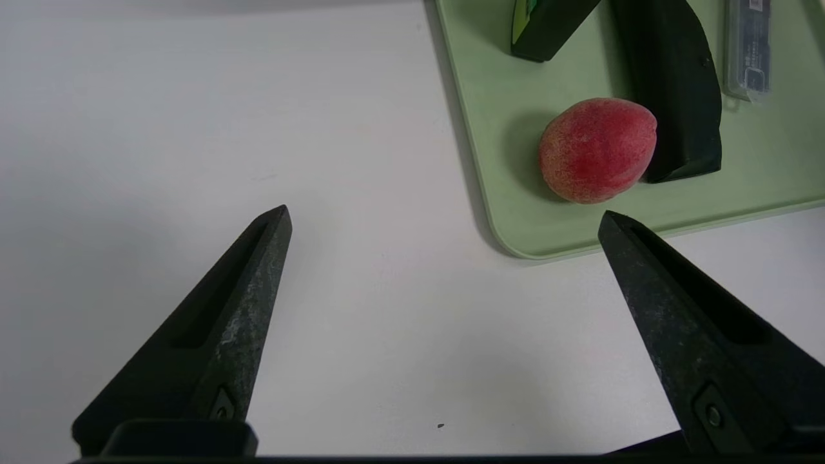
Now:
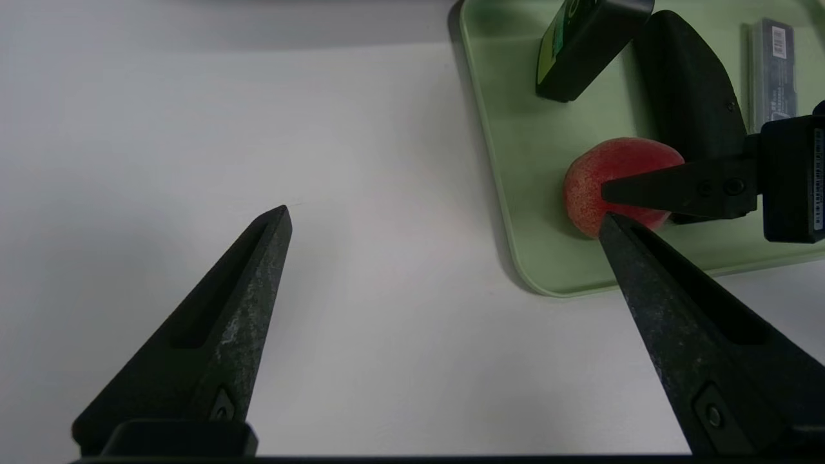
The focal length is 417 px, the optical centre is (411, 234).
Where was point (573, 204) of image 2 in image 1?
[548, 167]
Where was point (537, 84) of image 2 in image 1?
[512, 43]
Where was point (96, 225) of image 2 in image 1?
[62, 206]
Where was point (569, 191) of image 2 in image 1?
[544, 153]
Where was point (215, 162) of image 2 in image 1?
[183, 137]
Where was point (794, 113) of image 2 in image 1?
[767, 68]
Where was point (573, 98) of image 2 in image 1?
[549, 57]
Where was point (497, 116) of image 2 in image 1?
[471, 79]
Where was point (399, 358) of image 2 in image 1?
[381, 325]
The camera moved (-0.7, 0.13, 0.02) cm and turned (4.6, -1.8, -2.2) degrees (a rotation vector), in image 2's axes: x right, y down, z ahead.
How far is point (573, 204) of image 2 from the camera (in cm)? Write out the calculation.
Same point in image 1: (548, 167)
Lens distortion: small
Corrected for the turn = (548, 167) rotated by (-4.6, 1.8, 2.2) degrees = (563, 206)
Parallax in x = 563 - 573 = -10 px
Pixels from centre = 563 - 411 = 152 px
Depth = (focal length · move right - pixels from centre · move ahead) / parallax = (417 · (-0.7) - 152 · 0.02) / (-10) = (-291.9 - 3.04) / (-10) = -294.94 / (-10) = 29.5 cm
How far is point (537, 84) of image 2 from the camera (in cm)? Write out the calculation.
Same point in image 1: (512, 43)
Lens distortion: small
Corrected for the turn = (512, 43) rotated by (-4.6, 1.8, 2.2) degrees = (529, 85)
Parallax in x = 529 - 537 = -8 px, too small to triangulate
Estimated depth ≈ 33.5 cm
